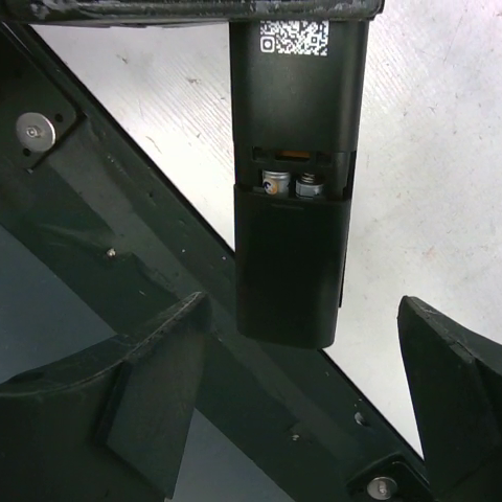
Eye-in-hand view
How far must I push the gripper forward so the fingertips line up with the cover seen at (290, 272)?

0.6 centimetres

How far is the fingertip position from the remote seen at (297, 99)?

6.9 centimetres

How far must the arm move sideways so the gripper is aligned with the cover seen at (290, 272)?

left: 0.4 centimetres

